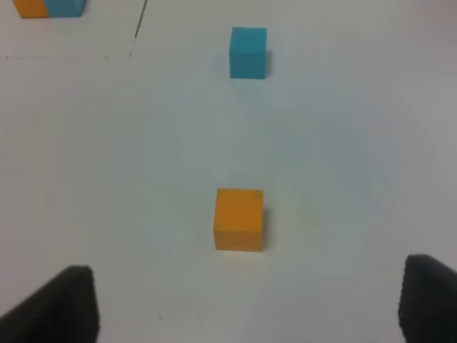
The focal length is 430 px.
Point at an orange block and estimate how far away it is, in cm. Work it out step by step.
Location: (238, 217)
Edges: (237, 249), (239, 190)
Apparent span = sqrt((239 - 237)^2 + (249 - 190)^2) = 59 px
Real span ≈ 5.2 cm
Depth = focal length * real span / apparent span = 430 * 5.2 / 59 = 37.9 cm
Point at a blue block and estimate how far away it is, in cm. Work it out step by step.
Location: (248, 44)
Edges: (247, 78), (248, 28)
Apparent span = sqrt((248 - 247)^2 + (78 - 28)^2) = 50 px
Real span ≈ 5.5 cm
Depth = focal length * real span / apparent span = 430 * 5.5 / 50 = 47.3 cm
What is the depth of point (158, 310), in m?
0.353
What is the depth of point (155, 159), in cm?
44.2
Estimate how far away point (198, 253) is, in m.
0.382
